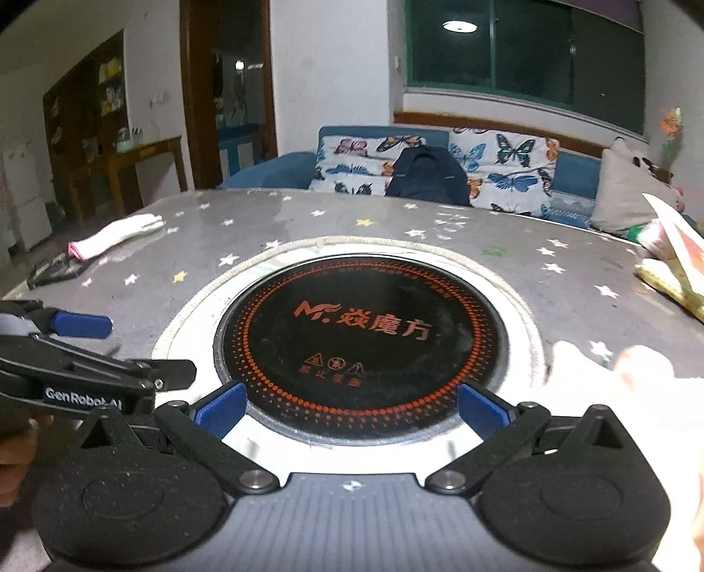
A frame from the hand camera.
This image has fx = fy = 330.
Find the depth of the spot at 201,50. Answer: ~190.4 centimeters
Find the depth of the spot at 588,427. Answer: ~6.5 centimeters
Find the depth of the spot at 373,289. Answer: ~30.6 centimeters
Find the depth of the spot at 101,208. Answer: ~283.3 centimeters
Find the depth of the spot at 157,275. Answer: ~33.7 centimeters
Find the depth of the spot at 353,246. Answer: ~38.2 centimeters
